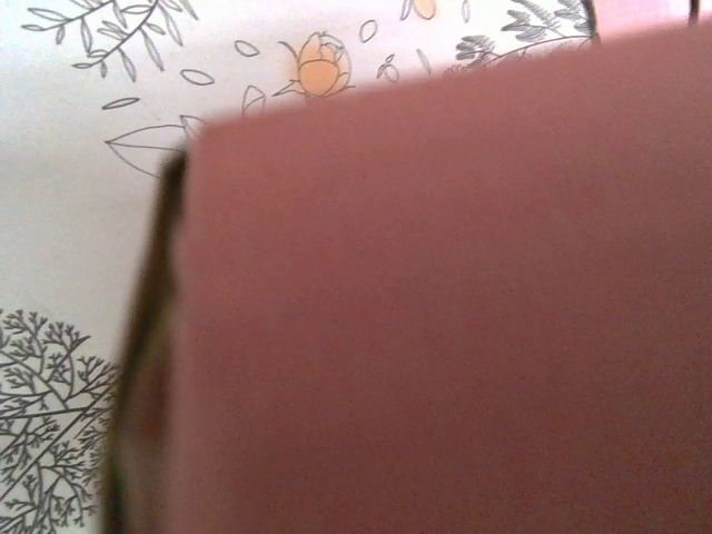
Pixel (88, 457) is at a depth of 3.7 inches.
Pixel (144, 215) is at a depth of 3.9 inches.
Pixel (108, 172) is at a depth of 3.8 inches.
